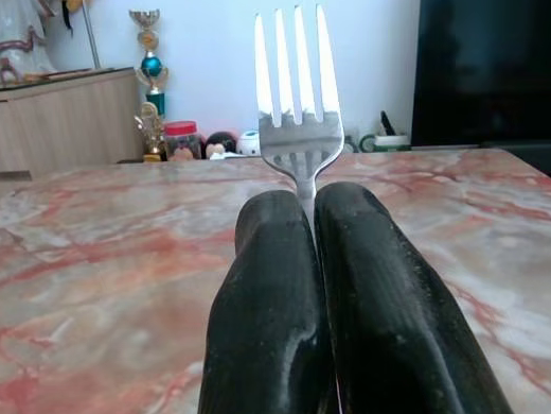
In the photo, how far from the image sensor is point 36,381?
0.972ft

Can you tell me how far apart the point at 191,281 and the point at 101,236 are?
0.192m

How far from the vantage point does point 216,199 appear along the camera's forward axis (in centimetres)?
64.3

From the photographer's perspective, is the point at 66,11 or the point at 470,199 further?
the point at 66,11

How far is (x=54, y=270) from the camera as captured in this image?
1.506 ft

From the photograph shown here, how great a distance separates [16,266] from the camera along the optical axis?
47.1cm

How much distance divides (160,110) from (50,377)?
3.985 feet

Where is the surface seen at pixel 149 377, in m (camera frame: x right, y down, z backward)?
(-0.088, 0.119, -0.295)

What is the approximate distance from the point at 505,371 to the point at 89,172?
0.778m

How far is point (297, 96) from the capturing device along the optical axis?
0.135m

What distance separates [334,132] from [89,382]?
0.269 metres

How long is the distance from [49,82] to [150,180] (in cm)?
46.5

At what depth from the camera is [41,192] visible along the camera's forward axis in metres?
0.747

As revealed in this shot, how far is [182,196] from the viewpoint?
0.666 m

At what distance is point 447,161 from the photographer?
74.5 centimetres

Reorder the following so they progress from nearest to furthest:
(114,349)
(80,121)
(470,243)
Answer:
(114,349) < (470,243) < (80,121)

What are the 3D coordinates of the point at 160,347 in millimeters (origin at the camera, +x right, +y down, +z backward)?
(-88, 108, -324)

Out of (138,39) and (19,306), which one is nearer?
(19,306)

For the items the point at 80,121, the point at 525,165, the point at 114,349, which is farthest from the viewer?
the point at 80,121

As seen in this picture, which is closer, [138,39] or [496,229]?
[496,229]

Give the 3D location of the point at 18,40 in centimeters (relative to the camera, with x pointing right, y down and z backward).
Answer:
(-69.9, -45.1, -114.2)

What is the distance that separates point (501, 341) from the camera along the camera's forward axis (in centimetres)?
31.1

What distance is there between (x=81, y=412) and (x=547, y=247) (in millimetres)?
437
